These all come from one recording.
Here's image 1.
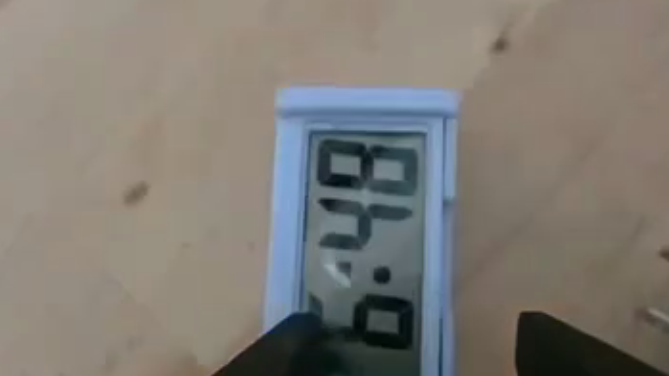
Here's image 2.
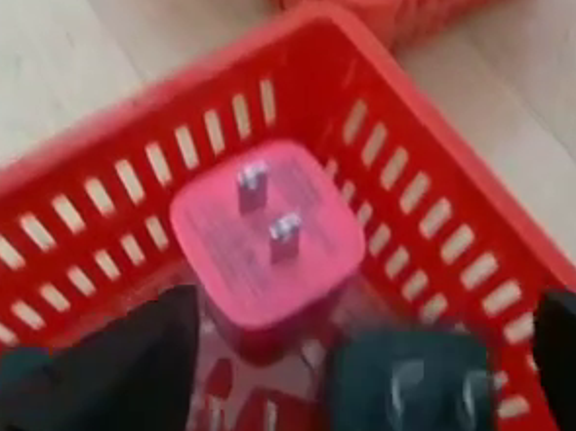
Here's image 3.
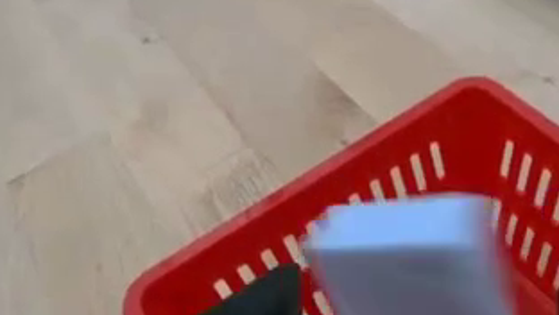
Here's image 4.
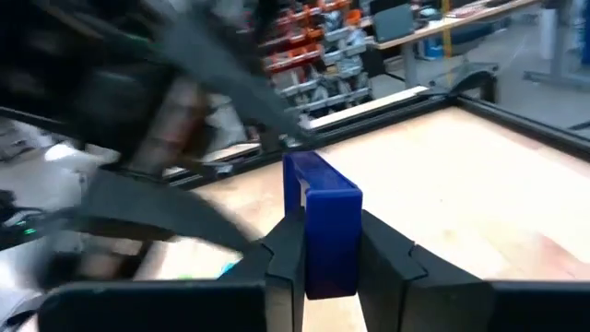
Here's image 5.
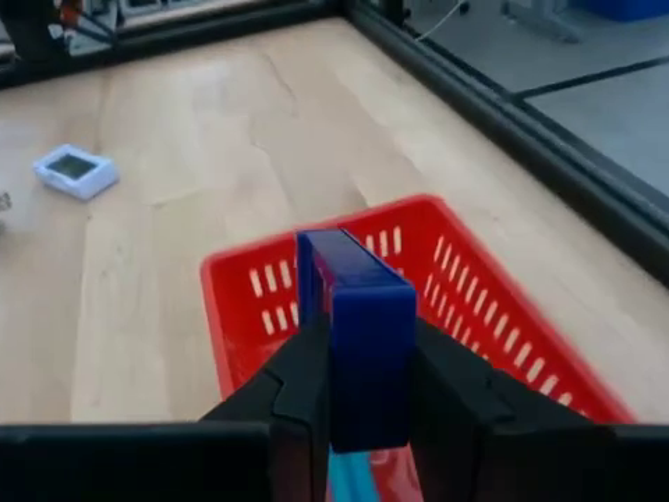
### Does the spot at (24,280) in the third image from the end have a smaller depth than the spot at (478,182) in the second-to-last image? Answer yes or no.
Yes.

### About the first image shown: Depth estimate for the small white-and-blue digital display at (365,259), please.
115 mm.

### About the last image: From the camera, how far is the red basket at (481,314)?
188 mm.

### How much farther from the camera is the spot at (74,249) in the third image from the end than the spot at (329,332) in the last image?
142 mm.

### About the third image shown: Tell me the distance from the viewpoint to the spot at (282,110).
255 mm.

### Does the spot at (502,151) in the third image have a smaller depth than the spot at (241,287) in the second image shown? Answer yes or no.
No.

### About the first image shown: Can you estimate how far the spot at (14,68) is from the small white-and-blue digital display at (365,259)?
93 mm.

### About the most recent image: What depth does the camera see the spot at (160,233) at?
296 mm.

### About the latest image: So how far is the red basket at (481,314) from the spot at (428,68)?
291 mm.

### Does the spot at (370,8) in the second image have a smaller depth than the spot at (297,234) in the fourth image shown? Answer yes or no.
No.

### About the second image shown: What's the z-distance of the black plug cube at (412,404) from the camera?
117 mm.

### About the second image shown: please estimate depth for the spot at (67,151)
117 mm.

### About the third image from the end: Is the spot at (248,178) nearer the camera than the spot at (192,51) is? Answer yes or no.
Yes.

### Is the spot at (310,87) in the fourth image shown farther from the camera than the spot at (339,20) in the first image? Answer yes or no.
Yes.

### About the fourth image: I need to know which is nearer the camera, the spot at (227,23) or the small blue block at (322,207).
The small blue block at (322,207).

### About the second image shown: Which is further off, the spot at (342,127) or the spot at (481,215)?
The spot at (342,127).

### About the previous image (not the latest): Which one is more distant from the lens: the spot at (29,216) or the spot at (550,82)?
The spot at (550,82).

